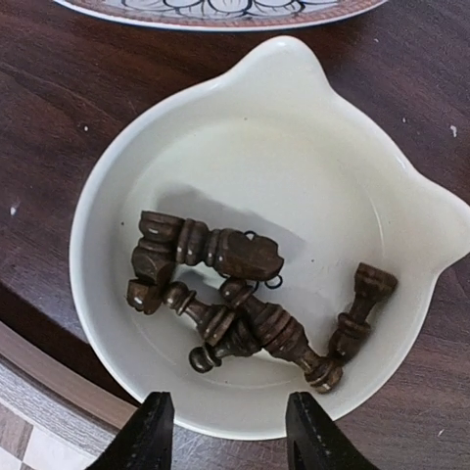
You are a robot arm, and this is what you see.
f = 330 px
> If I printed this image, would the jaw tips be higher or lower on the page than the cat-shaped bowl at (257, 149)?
lower
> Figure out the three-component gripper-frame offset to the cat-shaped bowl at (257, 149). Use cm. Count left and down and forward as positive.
-1.1, -6.6, 6.6
